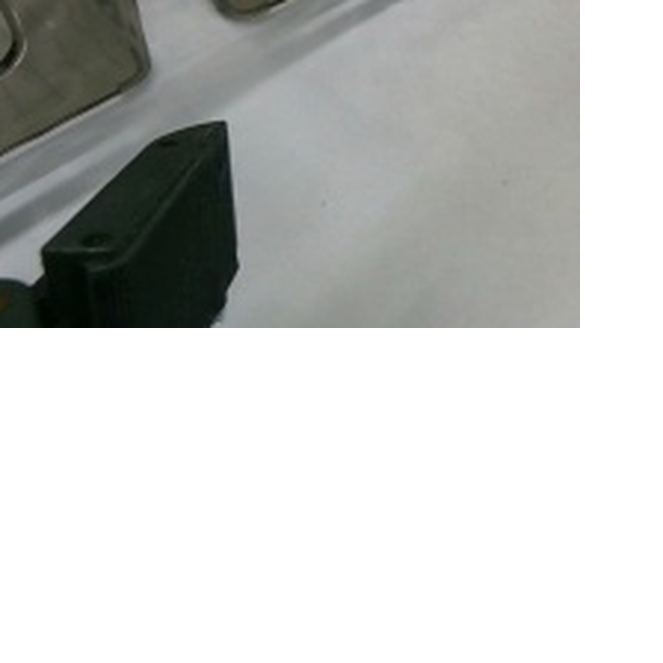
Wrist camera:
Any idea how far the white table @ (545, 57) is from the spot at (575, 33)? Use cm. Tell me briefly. Around 1.9 cm, point to point.
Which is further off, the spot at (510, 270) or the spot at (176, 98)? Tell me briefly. The spot at (176, 98) is further away.
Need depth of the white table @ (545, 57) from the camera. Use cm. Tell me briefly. Around 21.6 cm.
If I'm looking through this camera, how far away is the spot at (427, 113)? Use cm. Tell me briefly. It's roughly 20.2 cm from the lens.
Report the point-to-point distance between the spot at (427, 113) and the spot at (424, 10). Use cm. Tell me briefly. I'd say 4.8 cm.
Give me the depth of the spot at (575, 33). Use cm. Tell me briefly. Roughly 22.2 cm from the viewpoint.
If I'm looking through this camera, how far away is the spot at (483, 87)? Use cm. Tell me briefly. Close to 20.8 cm.
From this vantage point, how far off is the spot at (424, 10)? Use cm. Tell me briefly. Around 22.8 cm.
